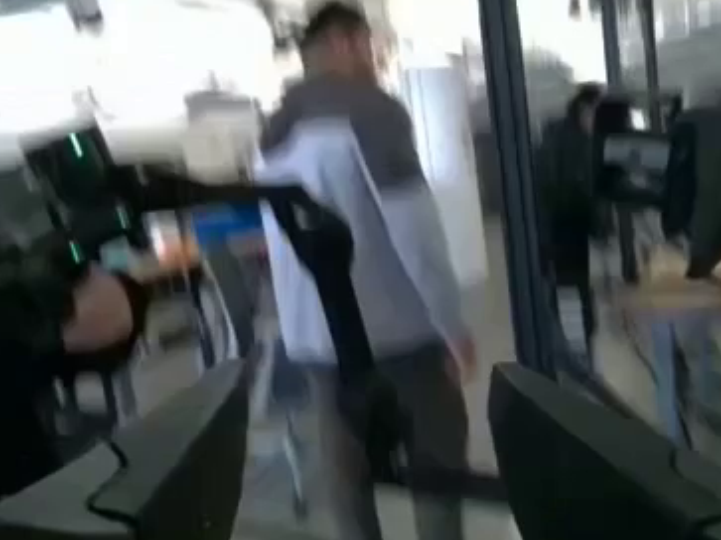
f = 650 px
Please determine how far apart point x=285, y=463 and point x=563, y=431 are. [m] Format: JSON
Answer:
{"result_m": 3.09}
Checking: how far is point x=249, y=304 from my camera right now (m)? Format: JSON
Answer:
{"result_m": 2.72}
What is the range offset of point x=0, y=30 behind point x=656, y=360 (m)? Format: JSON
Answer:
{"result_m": 2.13}
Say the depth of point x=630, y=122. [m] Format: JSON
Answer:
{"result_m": 0.31}
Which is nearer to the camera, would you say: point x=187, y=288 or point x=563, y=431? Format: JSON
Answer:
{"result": "point x=563, y=431"}
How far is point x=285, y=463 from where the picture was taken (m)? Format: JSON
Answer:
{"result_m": 3.02}
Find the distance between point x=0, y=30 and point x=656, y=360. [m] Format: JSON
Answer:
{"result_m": 4.25}
